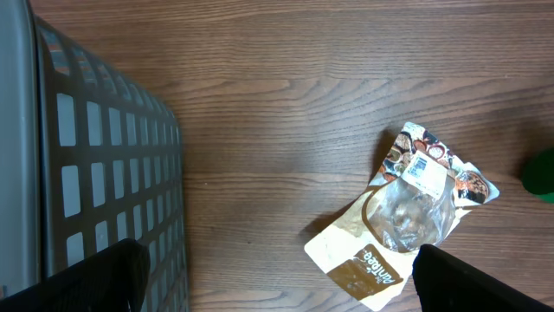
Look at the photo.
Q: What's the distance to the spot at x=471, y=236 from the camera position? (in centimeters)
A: 36.8 cm
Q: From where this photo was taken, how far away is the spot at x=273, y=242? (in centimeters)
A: 38.1 cm
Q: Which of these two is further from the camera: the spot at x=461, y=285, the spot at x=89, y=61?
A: the spot at x=89, y=61
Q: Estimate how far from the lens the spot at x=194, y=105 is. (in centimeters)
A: 37.7 cm
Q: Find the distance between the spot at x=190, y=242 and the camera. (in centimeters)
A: 38.6 cm
